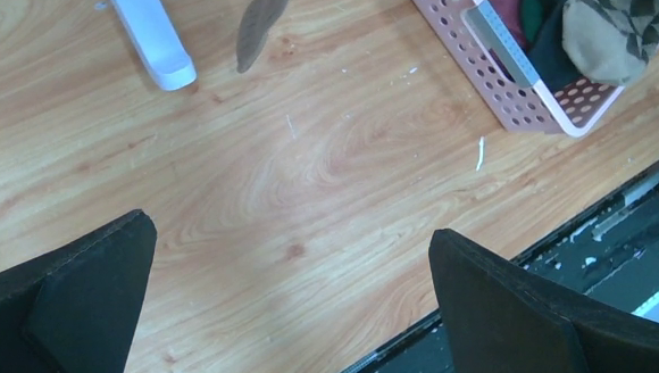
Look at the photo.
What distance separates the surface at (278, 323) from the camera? 41.1 centimeters.
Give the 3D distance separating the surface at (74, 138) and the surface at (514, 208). 40.9 centimeters.
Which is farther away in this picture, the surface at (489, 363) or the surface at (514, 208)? The surface at (514, 208).
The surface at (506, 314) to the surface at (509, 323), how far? 0.2 centimeters.
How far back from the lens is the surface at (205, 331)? 38.7 centimeters.
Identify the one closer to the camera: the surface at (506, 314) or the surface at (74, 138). The surface at (506, 314).
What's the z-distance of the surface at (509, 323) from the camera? 9.8 centimeters.
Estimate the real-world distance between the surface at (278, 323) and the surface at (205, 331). 6.2 centimeters.
